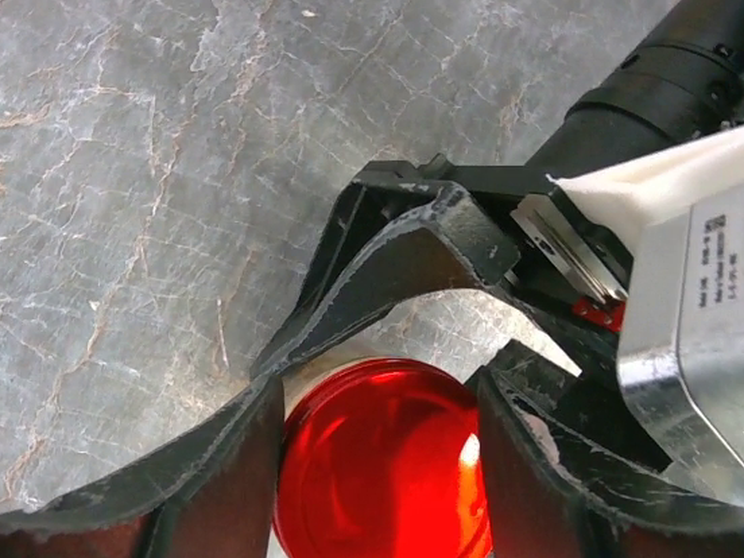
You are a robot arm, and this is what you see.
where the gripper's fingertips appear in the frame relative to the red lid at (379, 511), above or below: above
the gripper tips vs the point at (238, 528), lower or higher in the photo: higher
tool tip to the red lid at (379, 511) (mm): 31
